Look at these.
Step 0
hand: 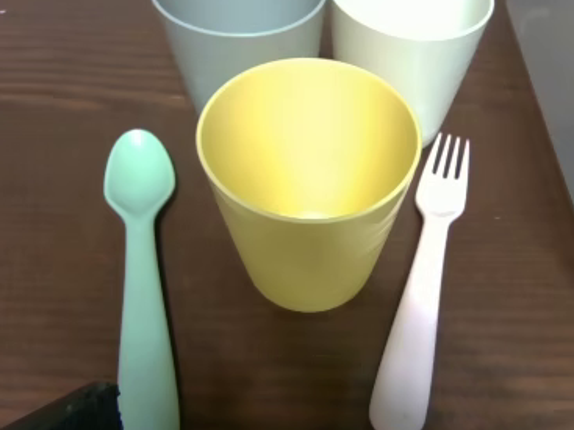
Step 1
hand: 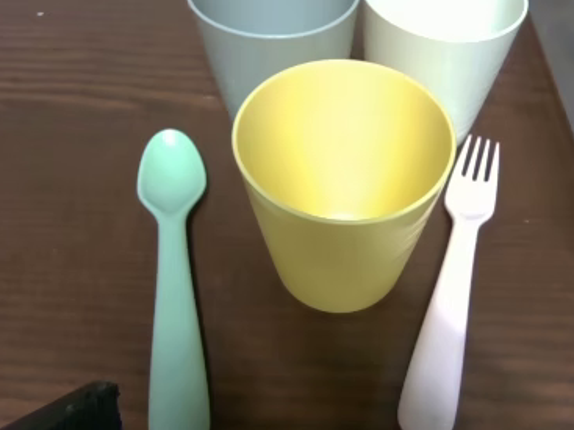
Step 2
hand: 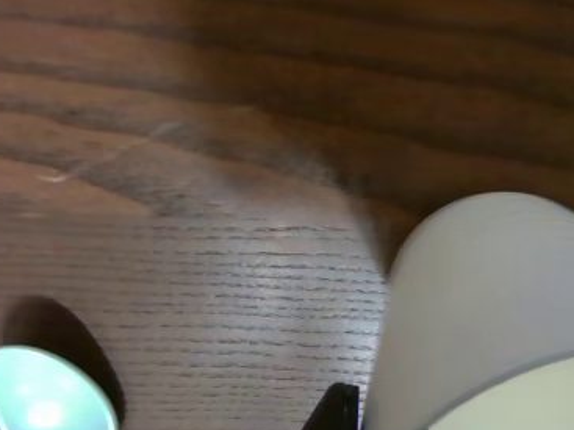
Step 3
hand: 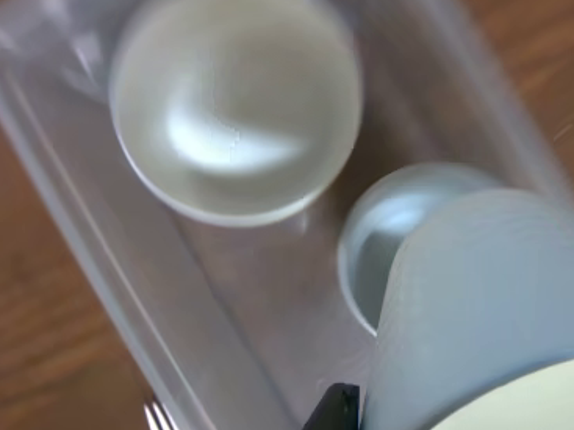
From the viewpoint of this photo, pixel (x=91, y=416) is 31.6 centimetres away.
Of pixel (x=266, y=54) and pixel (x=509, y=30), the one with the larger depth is pixel (x=509, y=30).
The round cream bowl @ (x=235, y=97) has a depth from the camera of 25.9 centimetres.
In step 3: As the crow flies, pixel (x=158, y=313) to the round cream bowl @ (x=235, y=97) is 13.8 centimetres.
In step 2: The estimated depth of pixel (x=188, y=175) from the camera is 13.5 centimetres.
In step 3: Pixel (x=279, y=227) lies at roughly 30.7 centimetres from the camera.
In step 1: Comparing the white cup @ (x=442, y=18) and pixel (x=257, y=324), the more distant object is the white cup @ (x=442, y=18).
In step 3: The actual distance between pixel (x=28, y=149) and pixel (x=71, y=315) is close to 10.2 centimetres.
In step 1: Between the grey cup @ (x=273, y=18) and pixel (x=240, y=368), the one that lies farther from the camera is the grey cup @ (x=273, y=18).
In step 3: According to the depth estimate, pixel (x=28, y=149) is 32.6 centimetres from the camera.
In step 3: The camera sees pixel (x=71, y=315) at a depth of 31.9 centimetres.
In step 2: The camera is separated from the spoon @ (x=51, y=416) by 15.0 centimetres.
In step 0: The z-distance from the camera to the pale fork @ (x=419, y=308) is 21.5 centimetres.
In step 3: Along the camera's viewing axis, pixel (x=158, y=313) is 31.3 centimetres out.
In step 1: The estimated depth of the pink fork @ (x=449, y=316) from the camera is 21.0 centimetres.
